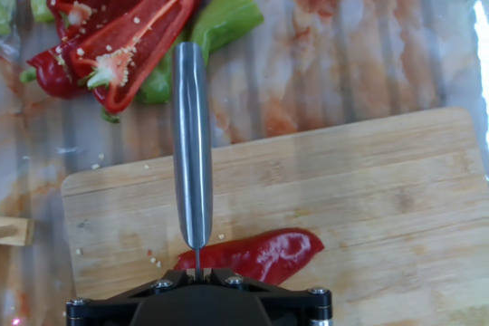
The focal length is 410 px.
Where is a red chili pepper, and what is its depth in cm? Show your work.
Pixel: (123, 50)
Edge pixels: (108, 25), (158, 61)
Apparent size = √((158 − 108)² + (61 − 25)²) = 62 px
Physical size ≈ 4.6 cm
Distance = focal length × physical size ÷ apparent size = 410 × 4.6 ÷ 62 = 30.4 cm
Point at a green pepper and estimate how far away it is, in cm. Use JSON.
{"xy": [230, 17], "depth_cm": 32.9}
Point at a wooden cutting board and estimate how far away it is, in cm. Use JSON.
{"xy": [375, 182], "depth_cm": 32.9}
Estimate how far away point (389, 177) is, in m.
0.329
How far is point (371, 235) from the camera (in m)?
0.325
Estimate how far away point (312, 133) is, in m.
0.333
